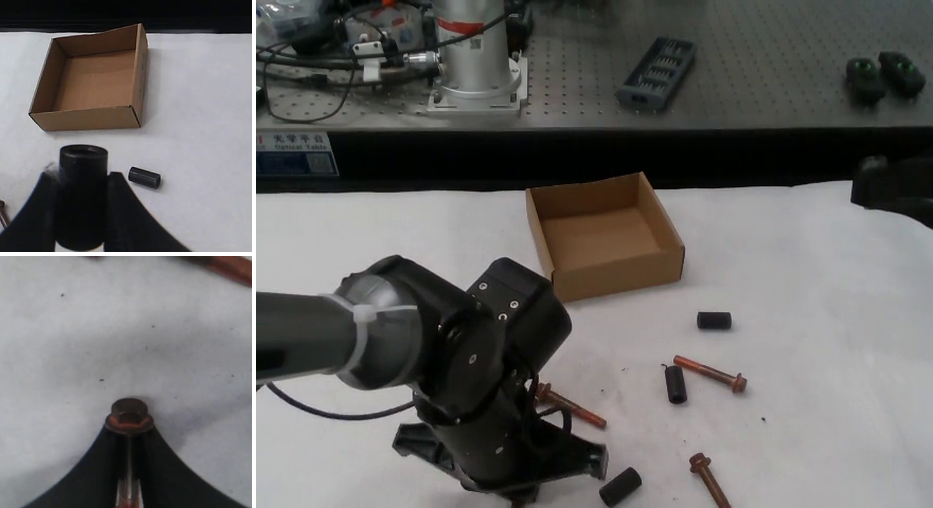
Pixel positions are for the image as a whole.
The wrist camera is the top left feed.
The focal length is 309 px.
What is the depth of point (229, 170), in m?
0.34
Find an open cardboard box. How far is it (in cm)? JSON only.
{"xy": [93, 116], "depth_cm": 40.3}
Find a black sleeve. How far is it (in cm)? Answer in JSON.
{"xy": [83, 197], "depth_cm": 10.5}
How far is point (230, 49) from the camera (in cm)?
42.5
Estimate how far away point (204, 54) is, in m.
0.44
